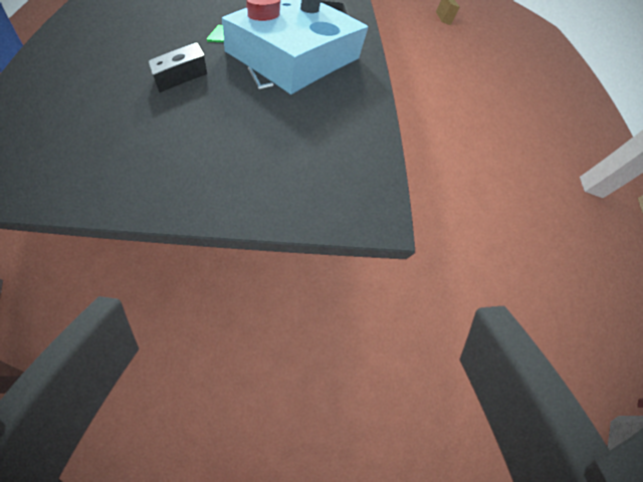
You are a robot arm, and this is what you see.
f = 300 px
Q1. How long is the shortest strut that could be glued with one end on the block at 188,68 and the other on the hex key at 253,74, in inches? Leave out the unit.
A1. 2.4

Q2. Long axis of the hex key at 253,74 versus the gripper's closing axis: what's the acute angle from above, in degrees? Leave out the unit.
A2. 64

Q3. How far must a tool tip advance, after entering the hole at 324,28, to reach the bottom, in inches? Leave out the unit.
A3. 0.8

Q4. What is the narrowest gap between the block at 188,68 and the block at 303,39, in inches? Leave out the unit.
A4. 1.7

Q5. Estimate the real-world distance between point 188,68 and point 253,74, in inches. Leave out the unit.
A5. 3.7

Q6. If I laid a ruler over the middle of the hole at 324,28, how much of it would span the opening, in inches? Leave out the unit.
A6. 1.7

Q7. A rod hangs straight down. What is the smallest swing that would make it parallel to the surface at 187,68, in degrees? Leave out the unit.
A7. 0

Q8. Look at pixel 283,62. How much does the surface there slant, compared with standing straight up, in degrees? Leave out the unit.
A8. 0

